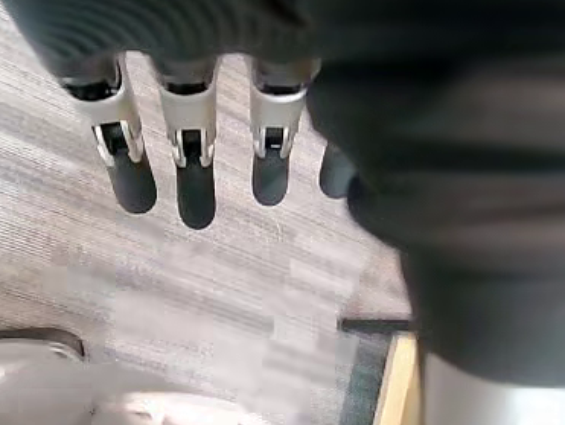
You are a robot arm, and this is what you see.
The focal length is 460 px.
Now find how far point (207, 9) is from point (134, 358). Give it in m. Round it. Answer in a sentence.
Going straight from point (134, 358) to point (207, 9) covers 0.52 m.
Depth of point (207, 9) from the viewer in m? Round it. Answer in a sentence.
The camera sees point (207, 9) at a depth of 0.08 m.
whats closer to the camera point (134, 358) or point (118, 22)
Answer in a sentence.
Out of point (134, 358) and point (118, 22), closest to the camera is point (118, 22).
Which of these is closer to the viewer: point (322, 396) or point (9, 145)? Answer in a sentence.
Checking point (322, 396) against point (9, 145), the one with less depth is point (9, 145).
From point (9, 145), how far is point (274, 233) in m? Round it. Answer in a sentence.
The Euclidean distance from point (9, 145) to point (274, 233) measures 0.35 m.
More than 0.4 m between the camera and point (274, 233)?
Yes
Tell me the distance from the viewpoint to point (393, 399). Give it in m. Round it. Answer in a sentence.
Looking through the camera, point (393, 399) is about 0.59 m away.
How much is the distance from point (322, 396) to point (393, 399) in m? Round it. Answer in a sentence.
Point (393, 399) lies at a distance from point (322, 396) of about 0.11 m.
